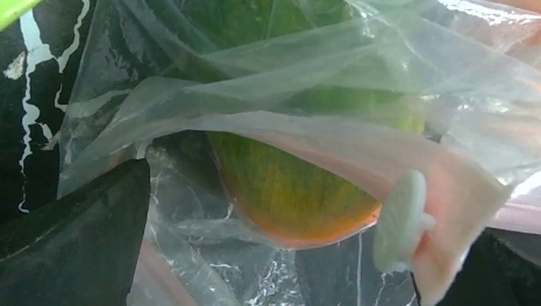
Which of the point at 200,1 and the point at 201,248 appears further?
the point at 201,248

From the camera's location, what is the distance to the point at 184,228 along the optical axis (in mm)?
180

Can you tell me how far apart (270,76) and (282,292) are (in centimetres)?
13.3

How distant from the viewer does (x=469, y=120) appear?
0.331 feet

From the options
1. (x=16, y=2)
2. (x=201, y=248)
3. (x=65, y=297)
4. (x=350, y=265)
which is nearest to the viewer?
(x=16, y=2)

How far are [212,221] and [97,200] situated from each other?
2.89 inches

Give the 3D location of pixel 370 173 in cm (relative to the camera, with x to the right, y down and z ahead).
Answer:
(2.0, 0.4, 9.9)

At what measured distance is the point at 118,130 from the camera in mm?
144

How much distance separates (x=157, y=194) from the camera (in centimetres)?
16.8

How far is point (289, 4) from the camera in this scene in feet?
0.37

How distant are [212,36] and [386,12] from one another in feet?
0.14

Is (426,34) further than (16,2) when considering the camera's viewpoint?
Yes

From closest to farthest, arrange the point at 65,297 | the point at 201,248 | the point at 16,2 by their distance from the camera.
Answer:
the point at 16,2
the point at 65,297
the point at 201,248

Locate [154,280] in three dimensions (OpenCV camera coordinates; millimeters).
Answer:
(-40, 44, 178)

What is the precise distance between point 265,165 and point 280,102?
1.9 cm

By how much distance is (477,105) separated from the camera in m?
0.10

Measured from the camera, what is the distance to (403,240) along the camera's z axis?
0.09 m

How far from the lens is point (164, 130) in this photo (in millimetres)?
127

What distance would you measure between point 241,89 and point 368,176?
0.04 m

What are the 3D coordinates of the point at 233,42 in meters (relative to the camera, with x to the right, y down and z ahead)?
(-0.009, -0.027, 0.121)

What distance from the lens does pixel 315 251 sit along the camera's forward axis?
22.4cm

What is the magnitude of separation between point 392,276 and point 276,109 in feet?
0.59

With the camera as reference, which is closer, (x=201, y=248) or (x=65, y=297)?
(x=65, y=297)
